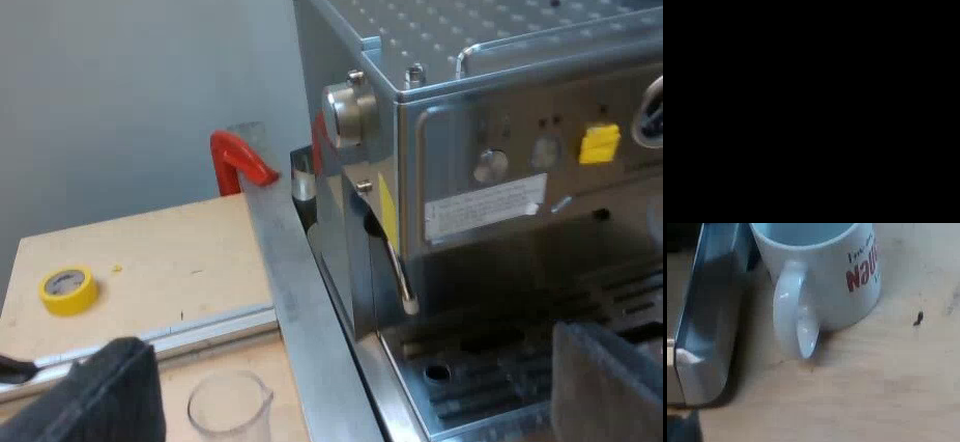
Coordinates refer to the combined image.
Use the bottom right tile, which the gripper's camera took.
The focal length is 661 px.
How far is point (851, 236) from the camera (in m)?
0.428
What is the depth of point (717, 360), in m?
0.436
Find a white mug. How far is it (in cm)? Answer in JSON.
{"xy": [817, 251], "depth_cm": 42.1}
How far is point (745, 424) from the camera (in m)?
0.456
